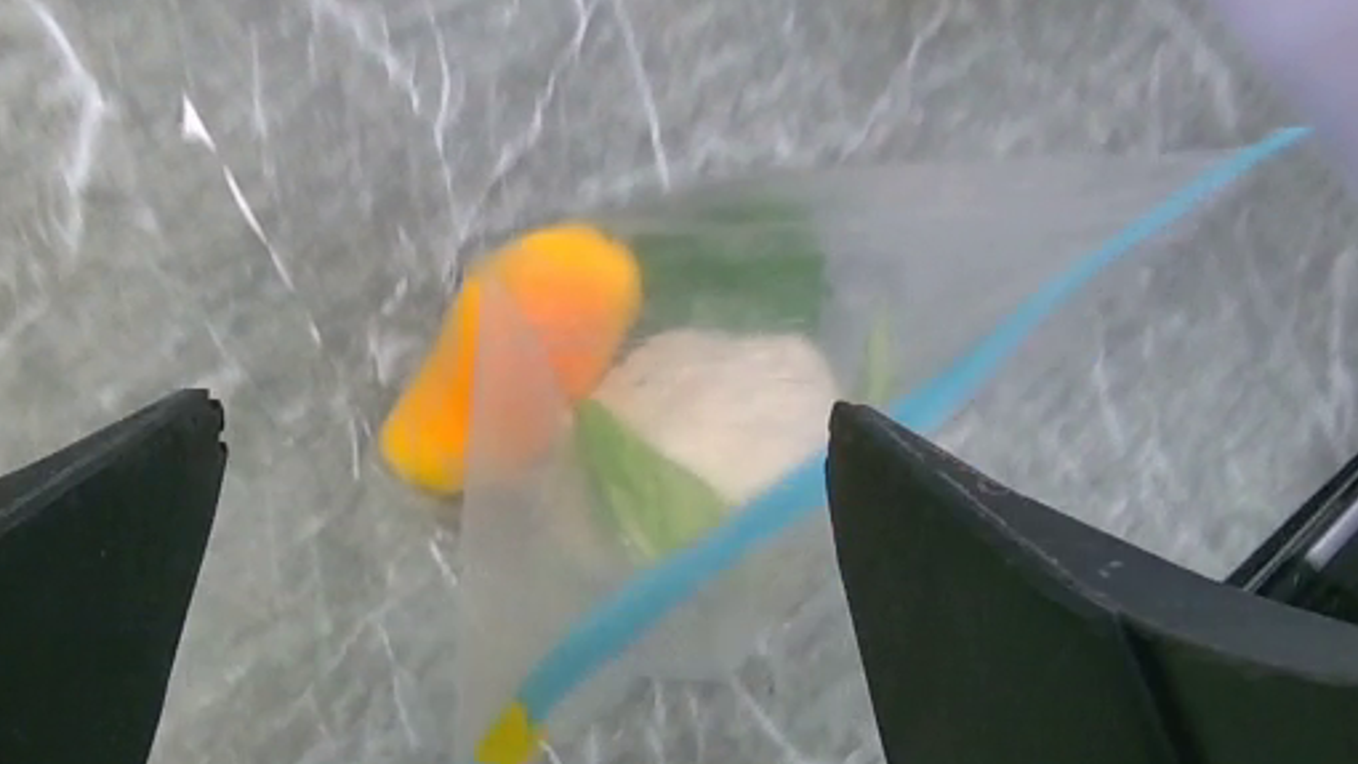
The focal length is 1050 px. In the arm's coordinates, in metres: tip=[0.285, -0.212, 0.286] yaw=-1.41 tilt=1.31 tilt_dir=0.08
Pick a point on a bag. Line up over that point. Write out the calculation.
Bag: at (938, 304)
Going straight down, the gripper lands at: (346, 626)
Error right in the image ~ 0.275 m
Error up in the image ~ 0.167 m
Image right, in the arm's axes = (cos(yaw), sin(yaw)) = (cos(-1.41), sin(-1.41)) = (0.160, -0.987)
Image up, in the arm's axes = (-sin(yaw), cos(yaw)) = (0.987, 0.160)
Move = error right * image right + error up * image up = 0.275 * (0.160, -0.987) + 0.167 * (0.987, 0.160) = (0.209, -0.245) m
New position = tip + move = (0.285, -0.212) + (0.209, -0.245) = (0.494, -0.457) m
Length of the move = sqrt(0.209**2 + (-0.245)**2) = 0.322 m
Already lined up (within 0.02 m)? 0.322 >= 0.02, so no
